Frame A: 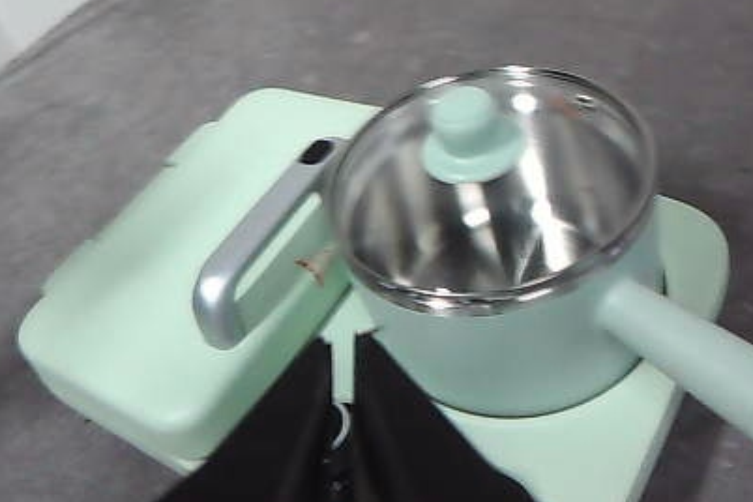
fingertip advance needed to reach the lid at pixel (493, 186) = 10.1 in.
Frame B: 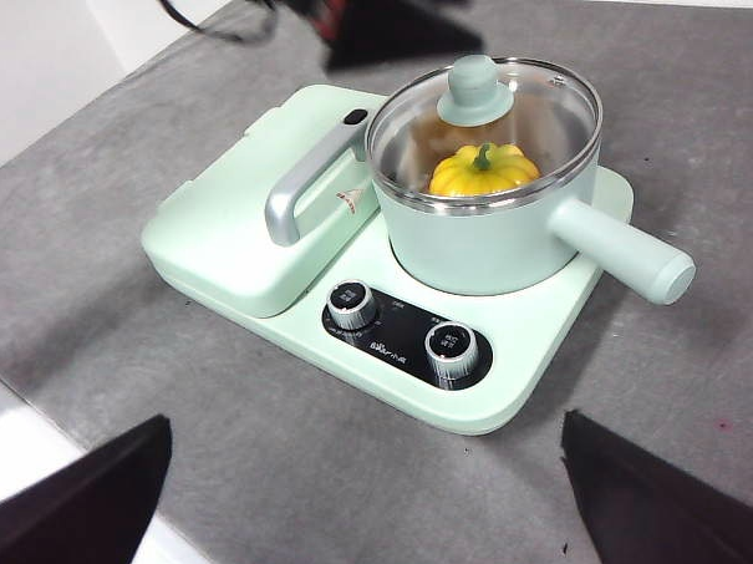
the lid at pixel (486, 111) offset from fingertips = 3.0 in right, 2.1 in up and 10.8 in forward.
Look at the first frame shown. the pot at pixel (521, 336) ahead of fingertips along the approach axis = 8.1 in.
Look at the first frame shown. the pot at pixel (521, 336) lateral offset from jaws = 3.1 in right.
